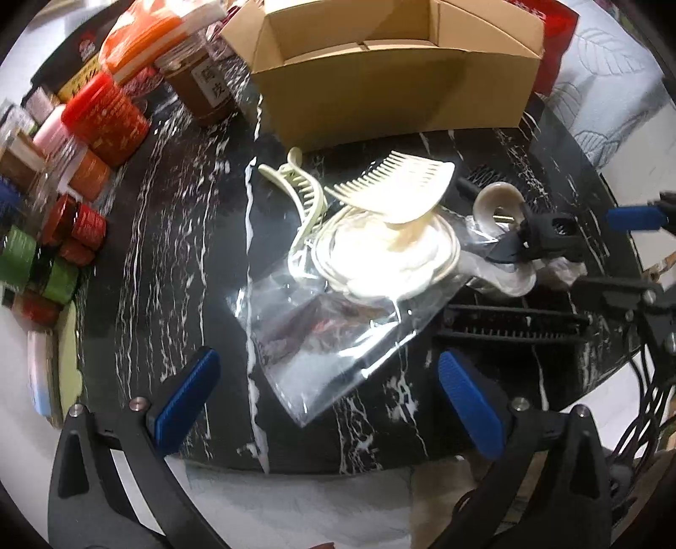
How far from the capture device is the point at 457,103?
0.16m

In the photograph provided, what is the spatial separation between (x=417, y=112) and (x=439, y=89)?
0.097ft

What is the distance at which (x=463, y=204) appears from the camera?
0.540 feet

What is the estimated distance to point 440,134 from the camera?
194 millimetres

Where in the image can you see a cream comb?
(397, 189)

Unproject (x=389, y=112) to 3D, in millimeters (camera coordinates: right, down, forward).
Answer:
(45, -132, 176)

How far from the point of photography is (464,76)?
0.14 m

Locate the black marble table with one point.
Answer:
(168, 261)

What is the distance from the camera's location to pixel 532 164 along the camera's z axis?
161mm

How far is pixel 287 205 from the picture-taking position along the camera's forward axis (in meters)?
0.19

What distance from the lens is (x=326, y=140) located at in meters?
0.20

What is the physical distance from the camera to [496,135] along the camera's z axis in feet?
0.59

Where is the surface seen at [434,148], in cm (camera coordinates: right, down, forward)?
(8.6, -10.9, 19.0)

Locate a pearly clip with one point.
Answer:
(492, 202)

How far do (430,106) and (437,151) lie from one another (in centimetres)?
4.0

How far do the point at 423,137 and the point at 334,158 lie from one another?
0.270 feet

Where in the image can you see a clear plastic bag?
[329, 338]

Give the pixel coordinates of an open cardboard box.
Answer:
(380, 85)
